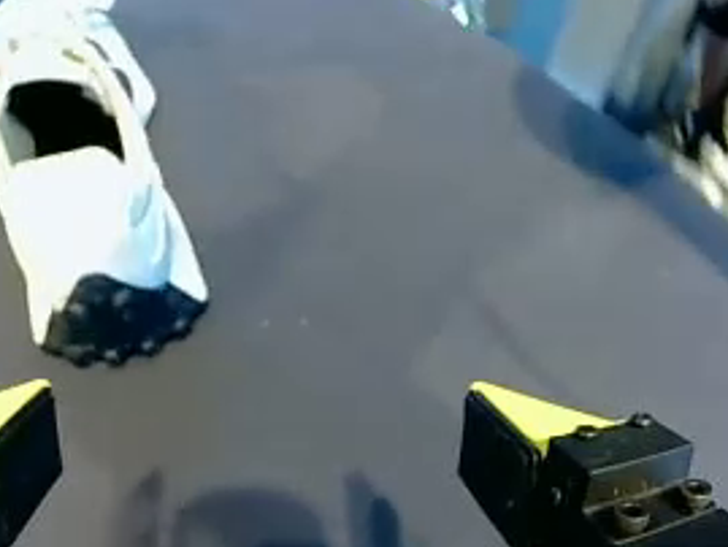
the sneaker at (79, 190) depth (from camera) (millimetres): 192
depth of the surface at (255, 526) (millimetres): 238
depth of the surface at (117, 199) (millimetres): 200
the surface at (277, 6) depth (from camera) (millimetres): 428
